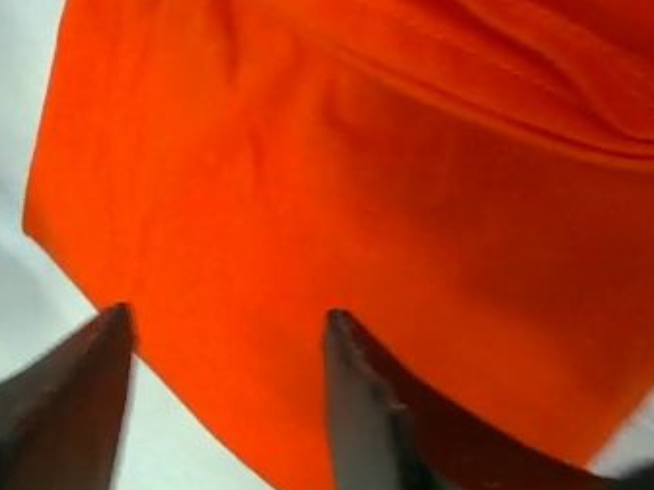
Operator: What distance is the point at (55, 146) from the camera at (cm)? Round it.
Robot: 29cm, roughly.
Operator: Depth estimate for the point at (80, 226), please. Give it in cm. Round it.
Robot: Maybe 29cm.
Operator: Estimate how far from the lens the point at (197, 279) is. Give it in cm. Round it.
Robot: I'd estimate 25cm.
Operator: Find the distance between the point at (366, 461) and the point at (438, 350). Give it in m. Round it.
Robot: approx 0.11m
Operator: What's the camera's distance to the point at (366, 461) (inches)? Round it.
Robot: About 4in from the camera.
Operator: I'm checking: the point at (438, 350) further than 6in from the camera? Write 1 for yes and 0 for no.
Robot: 1
